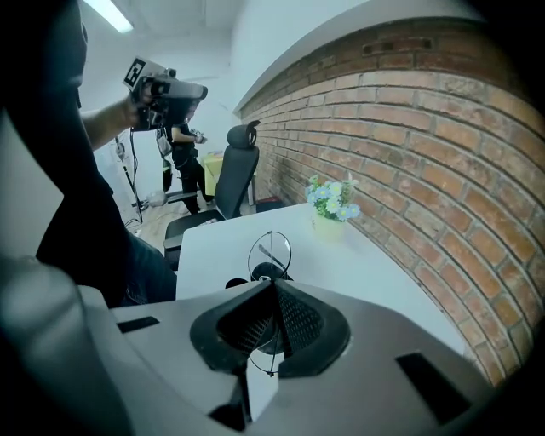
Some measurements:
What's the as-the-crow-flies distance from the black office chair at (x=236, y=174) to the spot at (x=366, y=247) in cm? 74.2 centimeters
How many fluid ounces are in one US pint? 16 fluid ounces
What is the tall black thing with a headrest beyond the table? It is an office chair.
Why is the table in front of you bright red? It isn't red; the table is white.
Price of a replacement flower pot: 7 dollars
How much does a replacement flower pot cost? 7 dollars
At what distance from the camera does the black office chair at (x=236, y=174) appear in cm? 73.7 centimeters
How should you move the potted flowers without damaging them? Grip the pot gently around its sides, keep it upright, and avoid squeezing the blooms.
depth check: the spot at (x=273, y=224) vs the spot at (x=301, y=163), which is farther the spot at (x=301, y=163)
